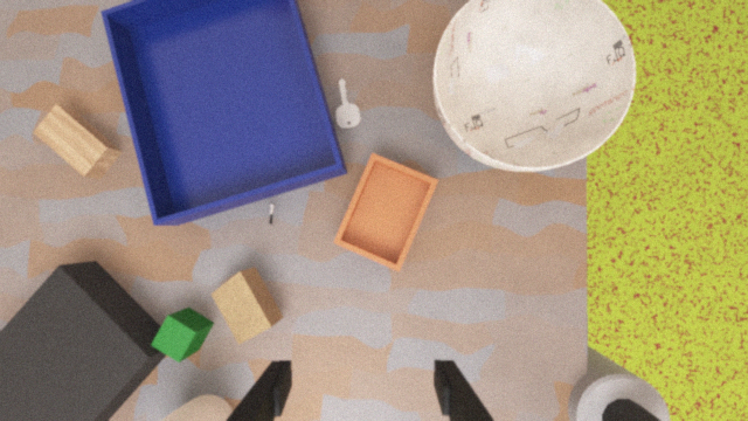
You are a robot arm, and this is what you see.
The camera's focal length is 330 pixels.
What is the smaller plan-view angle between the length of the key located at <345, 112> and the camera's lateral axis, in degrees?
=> 80°
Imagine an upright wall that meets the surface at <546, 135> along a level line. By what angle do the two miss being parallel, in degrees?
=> 38°
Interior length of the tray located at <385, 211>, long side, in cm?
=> 9.4 centimeters
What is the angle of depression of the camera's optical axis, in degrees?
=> 85°
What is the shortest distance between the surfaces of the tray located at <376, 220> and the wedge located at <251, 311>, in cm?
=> 9.7 centimeters
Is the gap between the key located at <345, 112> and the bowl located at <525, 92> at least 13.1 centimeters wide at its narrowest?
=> no
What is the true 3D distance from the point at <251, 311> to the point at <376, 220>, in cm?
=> 16.5 centimeters
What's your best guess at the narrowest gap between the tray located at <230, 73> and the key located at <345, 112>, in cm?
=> 0.5 centimeters
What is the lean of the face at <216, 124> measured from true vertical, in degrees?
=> 90°
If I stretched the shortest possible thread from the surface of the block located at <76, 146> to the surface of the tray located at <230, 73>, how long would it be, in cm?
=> 4.3 centimeters
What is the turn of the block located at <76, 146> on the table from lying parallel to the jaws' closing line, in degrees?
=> 39°
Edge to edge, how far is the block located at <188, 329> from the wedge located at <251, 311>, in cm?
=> 1.2 centimeters
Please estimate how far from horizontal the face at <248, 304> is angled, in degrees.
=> 32°
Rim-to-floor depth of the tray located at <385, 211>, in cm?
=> 1.7 centimeters
